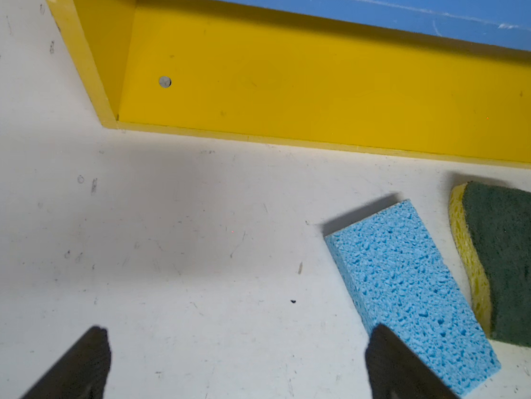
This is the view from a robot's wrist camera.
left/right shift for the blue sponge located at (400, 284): right: 12 cm
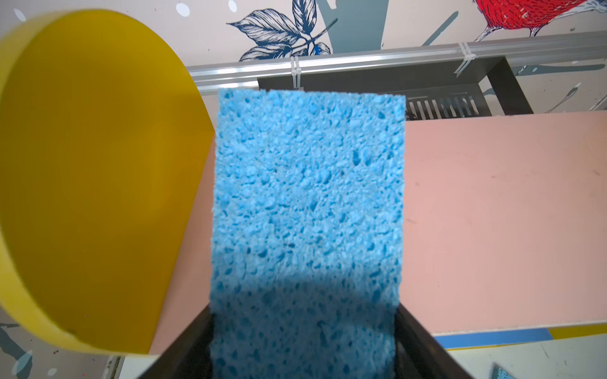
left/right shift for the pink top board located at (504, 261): right: 15 cm
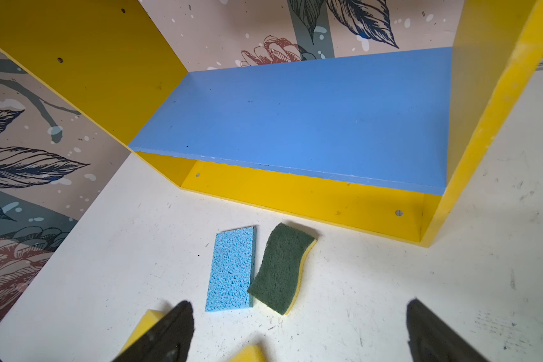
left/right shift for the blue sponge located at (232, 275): left: 11 cm
